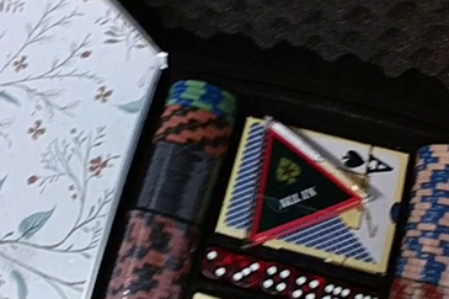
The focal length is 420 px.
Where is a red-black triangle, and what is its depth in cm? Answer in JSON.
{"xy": [299, 191], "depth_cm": 20.6}
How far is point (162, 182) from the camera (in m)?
0.21
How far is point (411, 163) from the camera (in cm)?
19.9
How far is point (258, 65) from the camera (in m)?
0.21
